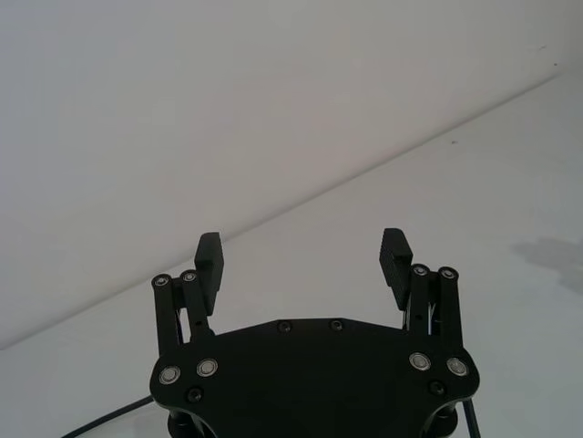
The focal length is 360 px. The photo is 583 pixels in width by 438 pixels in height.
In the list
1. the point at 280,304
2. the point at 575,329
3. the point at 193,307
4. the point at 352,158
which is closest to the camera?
the point at 193,307

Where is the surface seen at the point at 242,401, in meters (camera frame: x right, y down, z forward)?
(-0.013, 0.047, 0.093)

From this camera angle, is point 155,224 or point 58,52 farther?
point 155,224

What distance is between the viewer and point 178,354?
0.350 feet

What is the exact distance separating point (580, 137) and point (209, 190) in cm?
52.5

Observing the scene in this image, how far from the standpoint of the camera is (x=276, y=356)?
10.6 centimetres

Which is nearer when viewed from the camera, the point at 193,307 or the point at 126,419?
the point at 193,307

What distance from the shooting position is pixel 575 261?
0.34 m

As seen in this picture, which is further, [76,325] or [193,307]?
[76,325]

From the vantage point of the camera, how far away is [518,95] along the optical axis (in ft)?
2.14

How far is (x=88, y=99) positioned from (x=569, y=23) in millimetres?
777

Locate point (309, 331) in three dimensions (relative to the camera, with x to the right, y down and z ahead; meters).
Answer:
(0.006, 0.035, 0.113)

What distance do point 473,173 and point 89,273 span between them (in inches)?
21.20

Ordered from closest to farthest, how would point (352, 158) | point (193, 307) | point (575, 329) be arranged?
point (193, 307) → point (575, 329) → point (352, 158)

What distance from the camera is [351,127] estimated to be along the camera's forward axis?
54.2cm

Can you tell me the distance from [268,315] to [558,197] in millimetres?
368

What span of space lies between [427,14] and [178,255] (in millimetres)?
483

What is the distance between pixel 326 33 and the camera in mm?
449

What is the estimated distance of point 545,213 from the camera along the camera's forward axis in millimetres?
404

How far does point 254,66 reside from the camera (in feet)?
1.43

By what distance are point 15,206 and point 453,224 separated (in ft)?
1.61

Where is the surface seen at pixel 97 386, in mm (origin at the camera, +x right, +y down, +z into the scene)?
(-206, 177, 379)

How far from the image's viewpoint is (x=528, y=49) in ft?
2.02
